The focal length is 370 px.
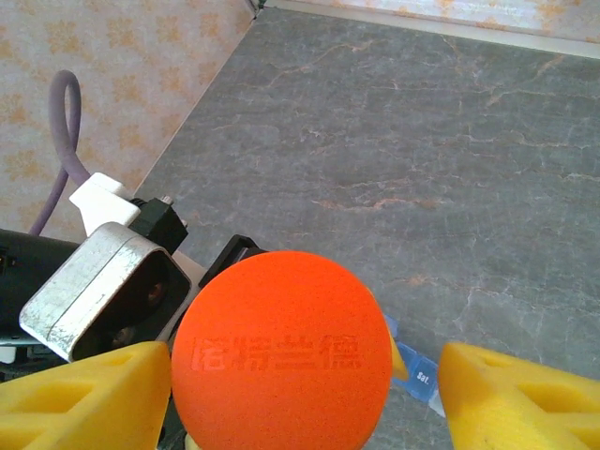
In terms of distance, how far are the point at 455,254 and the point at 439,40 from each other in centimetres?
33.2

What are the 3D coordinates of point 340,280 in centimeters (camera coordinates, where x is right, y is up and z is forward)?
(0.9, -1.4, 8.6)

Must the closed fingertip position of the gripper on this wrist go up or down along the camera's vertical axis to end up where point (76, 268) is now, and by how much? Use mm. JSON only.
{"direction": "up", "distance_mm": 21}

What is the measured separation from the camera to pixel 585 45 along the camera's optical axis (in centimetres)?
45.7

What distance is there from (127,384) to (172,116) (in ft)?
2.619

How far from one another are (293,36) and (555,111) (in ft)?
1.508

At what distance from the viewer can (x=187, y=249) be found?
0.605 meters

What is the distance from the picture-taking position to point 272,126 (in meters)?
0.624

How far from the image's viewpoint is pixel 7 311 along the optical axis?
0.557 ft

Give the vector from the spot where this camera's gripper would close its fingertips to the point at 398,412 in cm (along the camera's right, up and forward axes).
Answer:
(10.3, -17.2, 30.3)

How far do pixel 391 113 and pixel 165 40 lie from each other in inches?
18.74

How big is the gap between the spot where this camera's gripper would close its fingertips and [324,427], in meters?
0.023

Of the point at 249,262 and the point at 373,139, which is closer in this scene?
the point at 249,262

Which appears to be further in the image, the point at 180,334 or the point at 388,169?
the point at 388,169

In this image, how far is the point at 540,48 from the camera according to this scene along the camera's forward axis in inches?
18.89

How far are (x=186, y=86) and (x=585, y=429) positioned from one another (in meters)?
0.844

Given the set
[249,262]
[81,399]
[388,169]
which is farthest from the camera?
[388,169]

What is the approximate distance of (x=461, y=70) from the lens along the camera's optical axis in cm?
51.2

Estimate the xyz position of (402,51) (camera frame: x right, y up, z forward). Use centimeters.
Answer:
(15.4, 26.6, 56.8)

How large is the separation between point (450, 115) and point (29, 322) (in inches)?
20.05

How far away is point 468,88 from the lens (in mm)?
498

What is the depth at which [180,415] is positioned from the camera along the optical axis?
0.242ft

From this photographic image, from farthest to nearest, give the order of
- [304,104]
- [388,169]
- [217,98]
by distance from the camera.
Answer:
[217,98], [304,104], [388,169]

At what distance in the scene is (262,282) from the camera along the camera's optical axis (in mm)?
85

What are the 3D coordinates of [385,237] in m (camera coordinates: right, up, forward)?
(0.106, -0.020, 0.473)

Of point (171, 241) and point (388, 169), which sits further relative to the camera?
point (388, 169)

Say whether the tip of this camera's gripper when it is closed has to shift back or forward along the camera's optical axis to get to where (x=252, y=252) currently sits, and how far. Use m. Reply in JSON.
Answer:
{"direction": "forward", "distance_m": 0.085}
